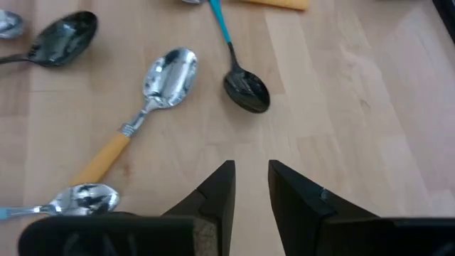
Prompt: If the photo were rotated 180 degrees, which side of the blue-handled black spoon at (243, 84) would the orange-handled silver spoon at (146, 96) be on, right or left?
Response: right

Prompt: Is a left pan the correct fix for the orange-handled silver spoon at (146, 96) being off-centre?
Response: yes

